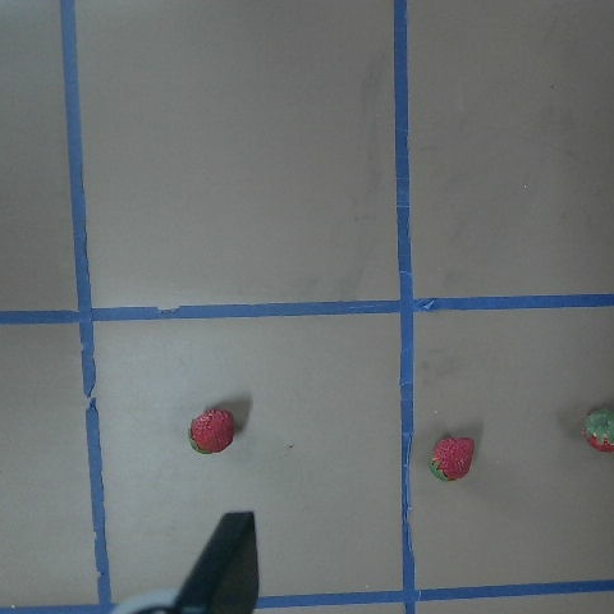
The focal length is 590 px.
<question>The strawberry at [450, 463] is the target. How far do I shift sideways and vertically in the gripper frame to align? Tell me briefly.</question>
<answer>Move 32 mm to the right and 88 mm down.</answer>
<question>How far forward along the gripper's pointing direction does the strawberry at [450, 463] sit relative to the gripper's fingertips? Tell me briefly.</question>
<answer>About 278 mm.</answer>
